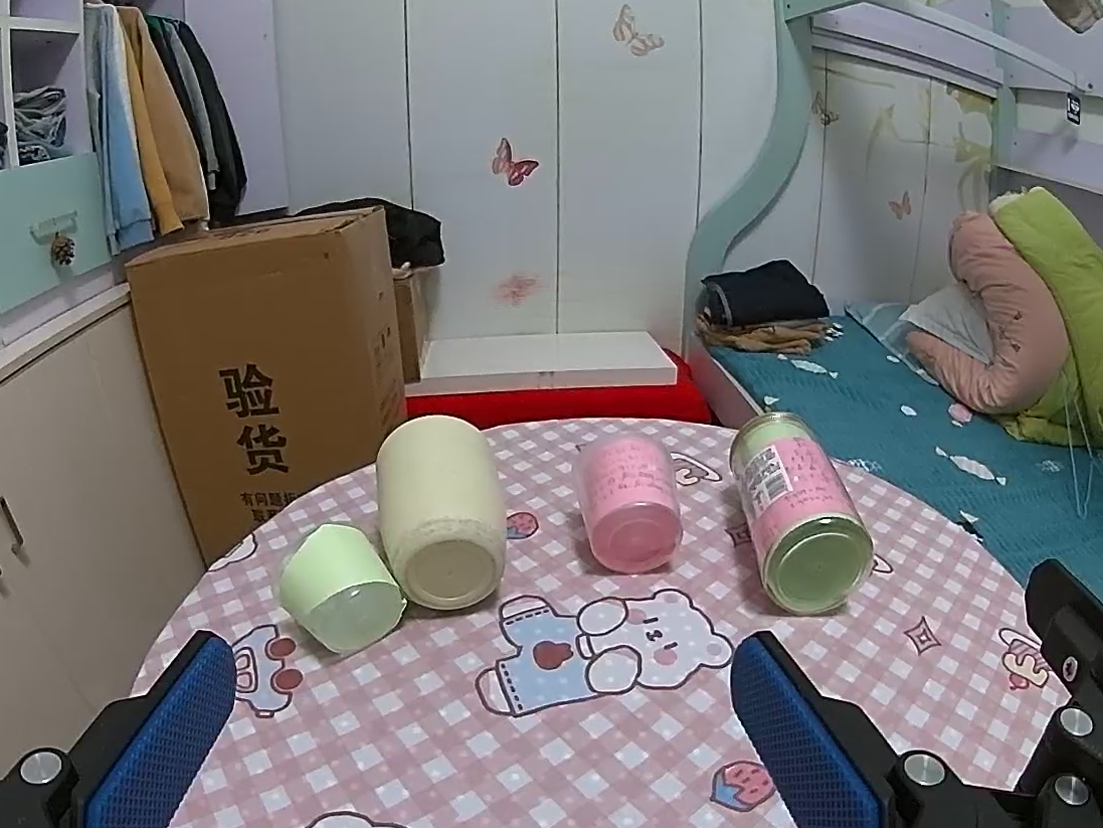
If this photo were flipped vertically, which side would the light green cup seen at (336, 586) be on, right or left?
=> Left
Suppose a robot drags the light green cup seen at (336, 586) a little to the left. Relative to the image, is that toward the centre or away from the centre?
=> Away from the centre
